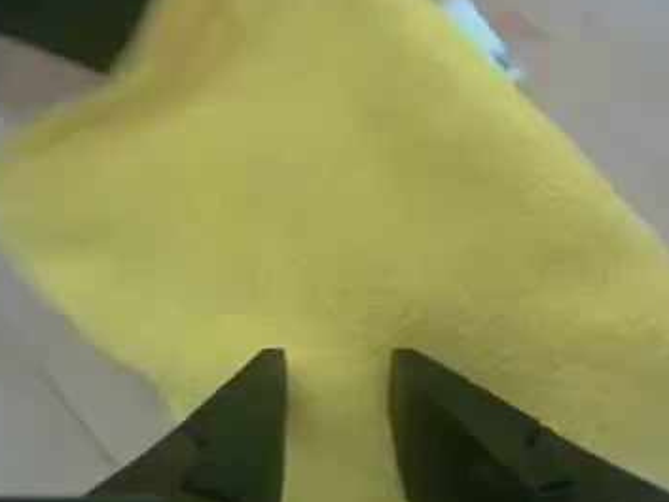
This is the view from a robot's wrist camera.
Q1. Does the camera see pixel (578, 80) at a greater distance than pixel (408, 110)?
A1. Yes.

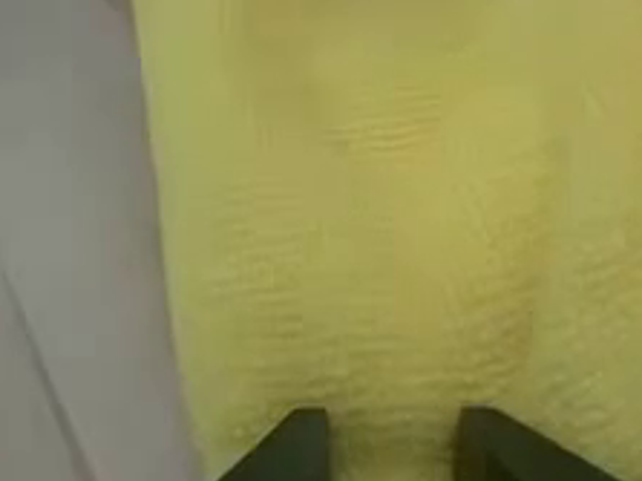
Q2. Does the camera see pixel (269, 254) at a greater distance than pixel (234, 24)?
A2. No.

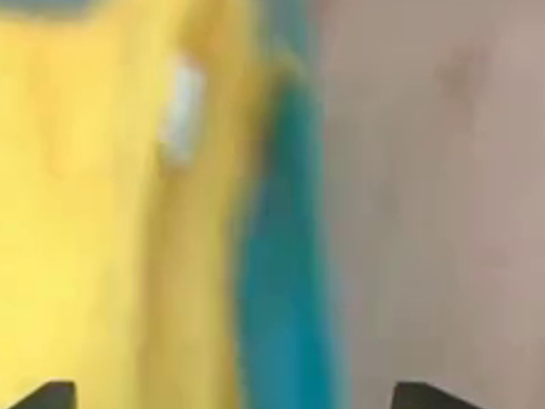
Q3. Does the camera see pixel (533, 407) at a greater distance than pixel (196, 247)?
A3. Yes.

